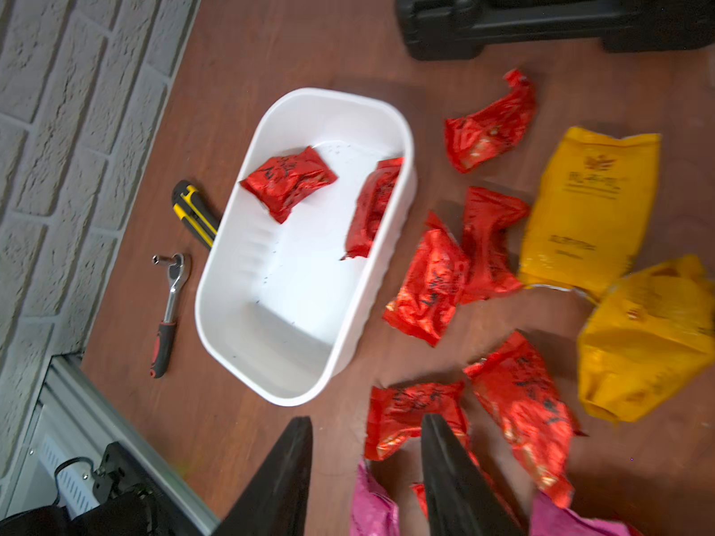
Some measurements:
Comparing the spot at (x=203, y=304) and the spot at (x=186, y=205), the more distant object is the spot at (x=186, y=205).
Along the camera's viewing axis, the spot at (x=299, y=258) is 0.331 meters out.
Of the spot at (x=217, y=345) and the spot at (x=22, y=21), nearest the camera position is the spot at (x=217, y=345).
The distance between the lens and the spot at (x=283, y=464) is 0.074 meters.
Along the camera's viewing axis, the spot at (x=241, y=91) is 0.409 meters out.
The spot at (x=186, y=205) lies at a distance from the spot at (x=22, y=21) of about 0.291 meters.
